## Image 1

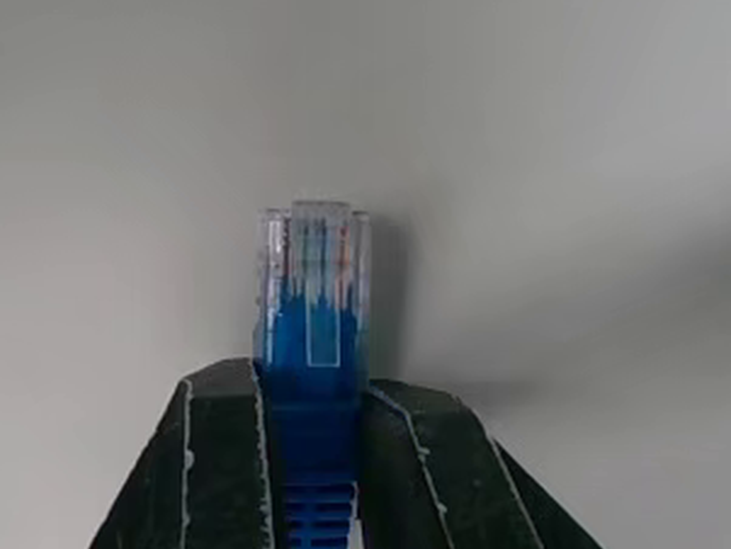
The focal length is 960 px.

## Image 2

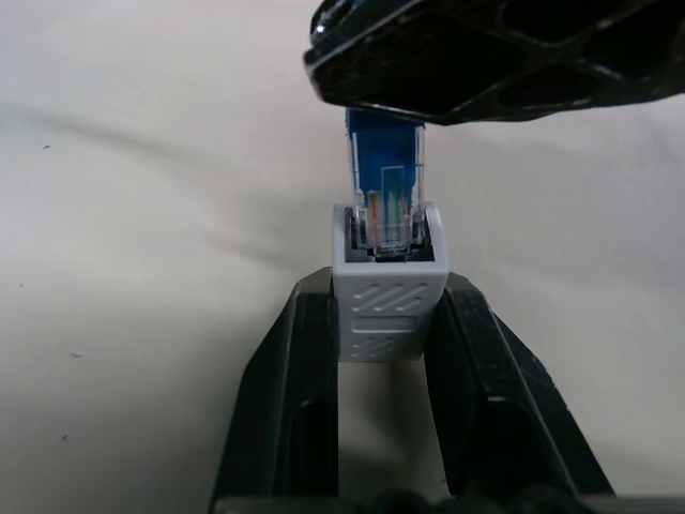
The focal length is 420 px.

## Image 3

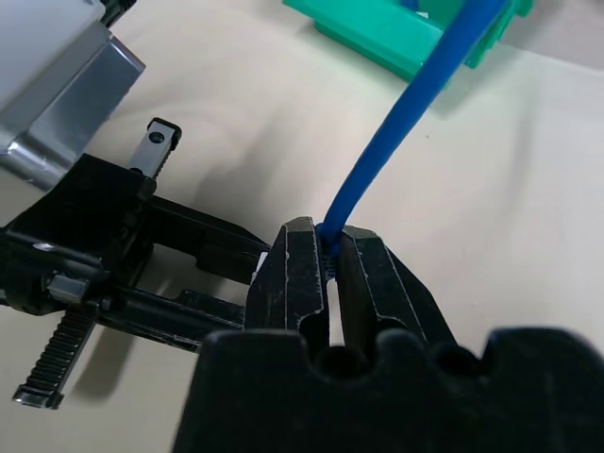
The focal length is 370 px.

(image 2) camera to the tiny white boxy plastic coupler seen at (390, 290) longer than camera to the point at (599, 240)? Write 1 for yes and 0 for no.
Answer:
0
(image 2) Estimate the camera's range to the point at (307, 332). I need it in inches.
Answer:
2.7 inches or so.
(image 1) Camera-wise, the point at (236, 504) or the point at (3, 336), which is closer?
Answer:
It's the point at (236, 504).
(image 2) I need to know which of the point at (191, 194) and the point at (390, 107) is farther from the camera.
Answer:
My answer is the point at (191, 194).
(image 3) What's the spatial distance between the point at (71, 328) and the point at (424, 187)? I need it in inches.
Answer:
Straight line: 6.7 inches.
